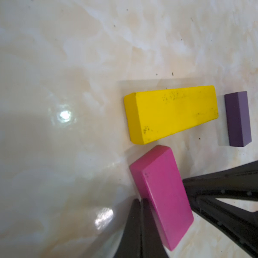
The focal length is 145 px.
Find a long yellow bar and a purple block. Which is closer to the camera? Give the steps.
Long yellow bar: pixel (171, 114), depth ~ 10.0 cm
Purple block: pixel (237, 118), depth ~ 16.8 cm
Depths: 10.0 < 16.8
Closer: long yellow bar
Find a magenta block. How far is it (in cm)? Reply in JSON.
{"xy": [161, 196], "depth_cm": 9.1}
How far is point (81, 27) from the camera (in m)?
0.082
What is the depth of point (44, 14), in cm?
7.1
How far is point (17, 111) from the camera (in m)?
0.064
